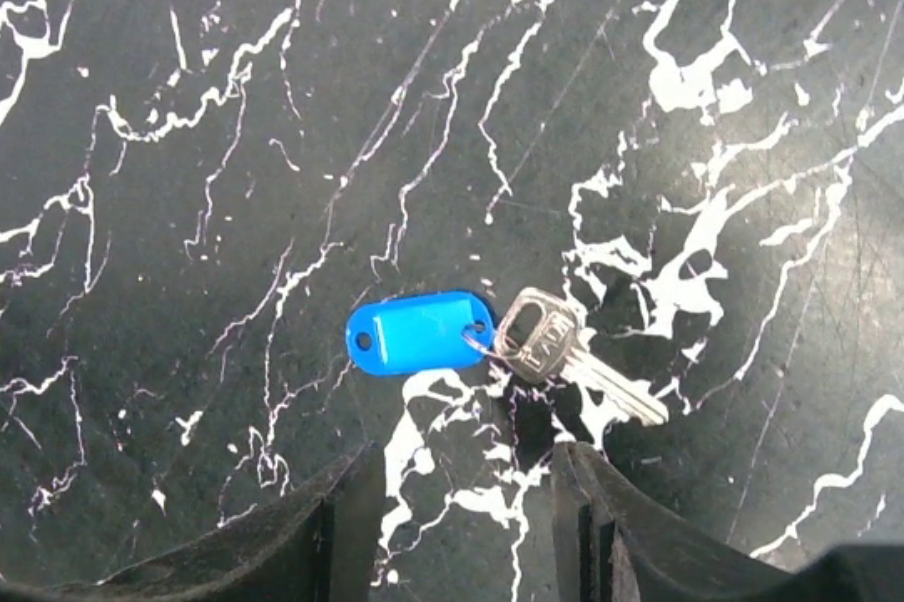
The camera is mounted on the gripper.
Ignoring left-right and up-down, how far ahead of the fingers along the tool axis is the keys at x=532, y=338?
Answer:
45 mm
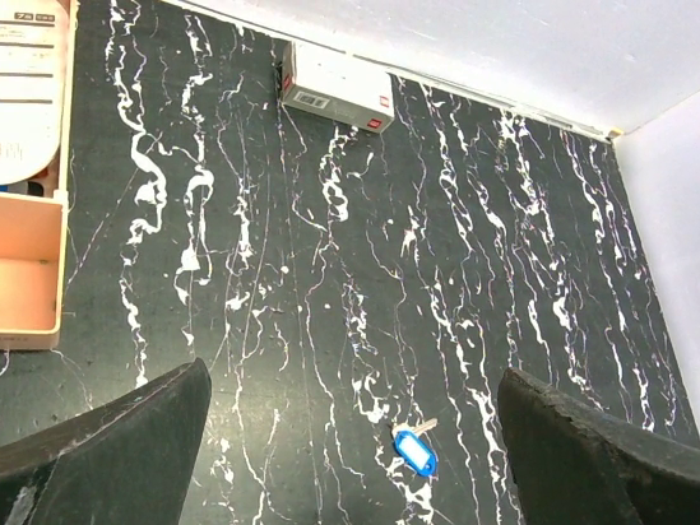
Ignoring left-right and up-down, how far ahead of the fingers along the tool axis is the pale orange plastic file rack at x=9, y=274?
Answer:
142 mm
